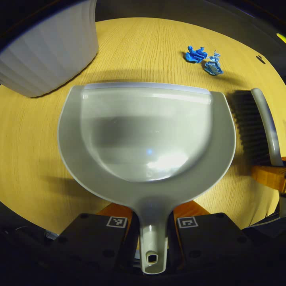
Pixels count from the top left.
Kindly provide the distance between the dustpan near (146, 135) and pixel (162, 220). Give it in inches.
4.3 inches or so.
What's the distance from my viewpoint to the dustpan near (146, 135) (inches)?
Looks like 6.1 inches.
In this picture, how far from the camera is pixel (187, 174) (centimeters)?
14.0 centimeters, roughly.
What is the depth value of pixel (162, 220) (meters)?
Looks like 0.092 meters.
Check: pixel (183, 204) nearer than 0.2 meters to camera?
yes
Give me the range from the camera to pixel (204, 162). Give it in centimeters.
14.0 centimeters or so.
